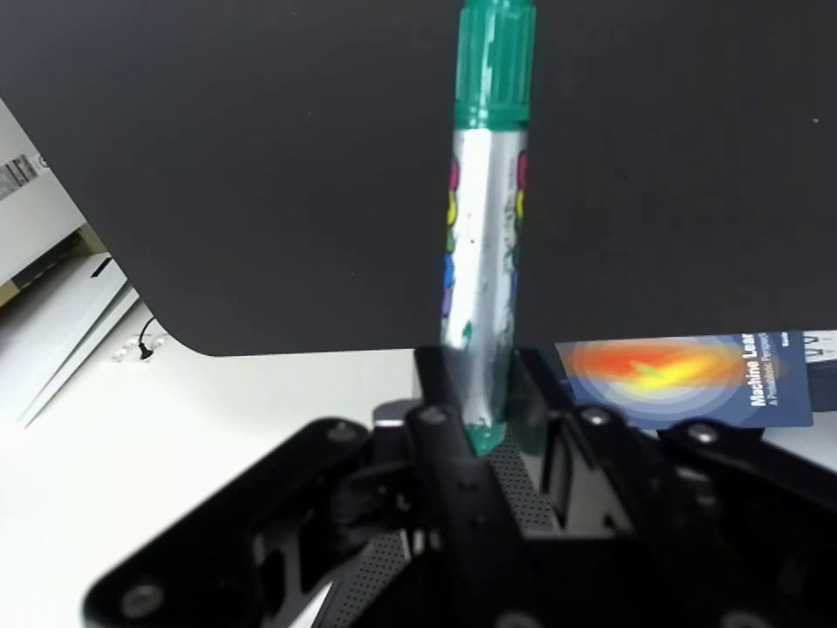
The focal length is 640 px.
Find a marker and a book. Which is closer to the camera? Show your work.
Marker: at (489, 200), depth ≈ 15.5 cm
Book: at (686, 379), depth ≈ 70.4 cm
Comparison: 15.5 < 70.4
Closer to the camera: marker
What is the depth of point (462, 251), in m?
0.160
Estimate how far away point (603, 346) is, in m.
0.715
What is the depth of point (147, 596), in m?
0.082
